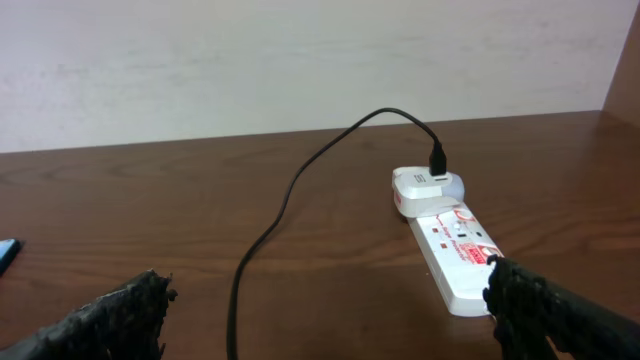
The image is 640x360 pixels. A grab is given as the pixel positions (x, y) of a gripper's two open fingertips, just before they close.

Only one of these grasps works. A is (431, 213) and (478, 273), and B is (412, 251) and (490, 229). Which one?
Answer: B

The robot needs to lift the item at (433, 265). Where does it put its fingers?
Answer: [[412, 248], [491, 231]]

